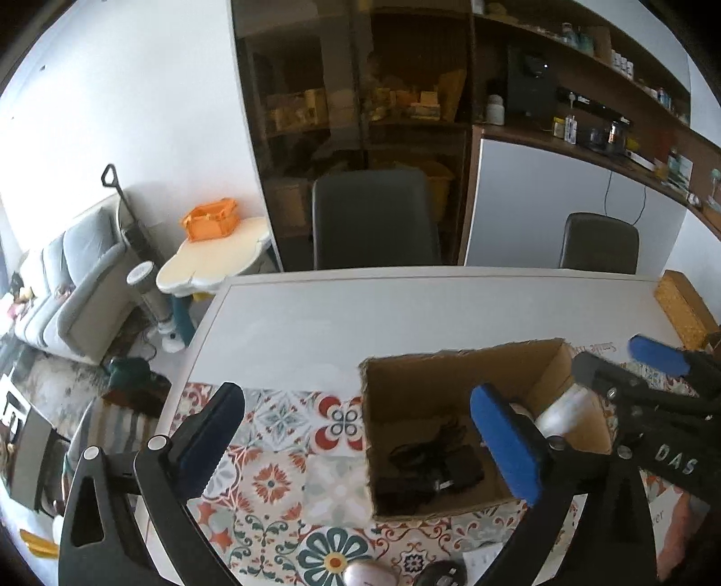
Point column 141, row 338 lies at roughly 146.9 centimeters from the camera.
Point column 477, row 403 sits 10.0 centimeters from the camera.
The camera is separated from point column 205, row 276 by 107.7 centimeters.
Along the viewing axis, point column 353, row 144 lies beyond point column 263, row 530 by 68.9 centimeters.
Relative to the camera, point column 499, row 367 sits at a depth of 26.7 centimeters.
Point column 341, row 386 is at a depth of 40.3 centimeters.
